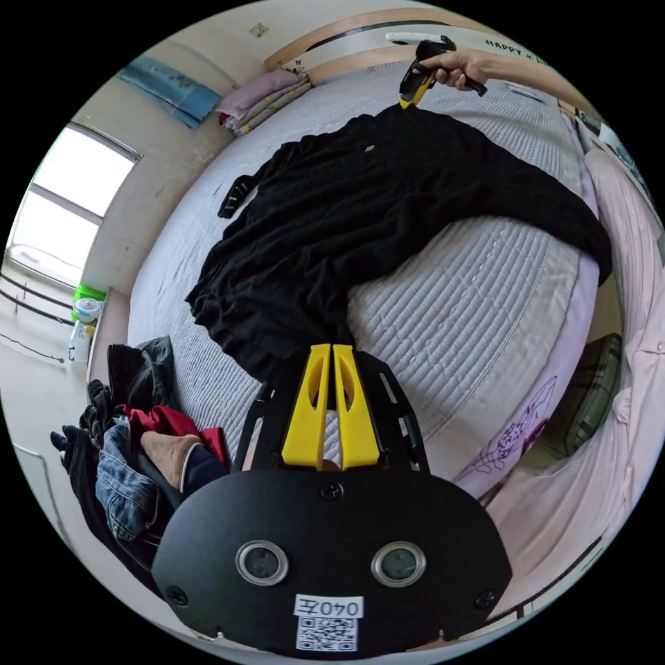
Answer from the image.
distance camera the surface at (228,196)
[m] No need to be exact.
Close to 0.38 m.
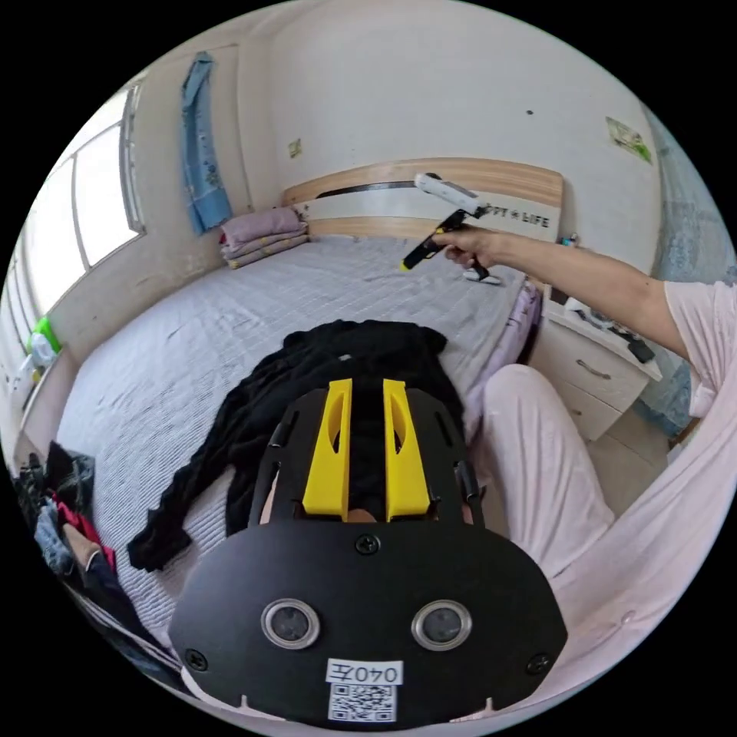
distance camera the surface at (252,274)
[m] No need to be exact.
Close to 1.13 m.
